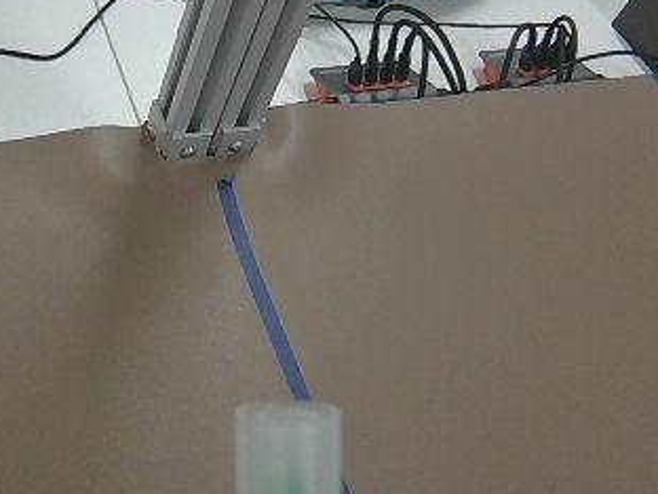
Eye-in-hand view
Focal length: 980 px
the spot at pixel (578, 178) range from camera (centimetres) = 71.7
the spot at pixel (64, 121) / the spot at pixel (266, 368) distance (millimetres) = 292
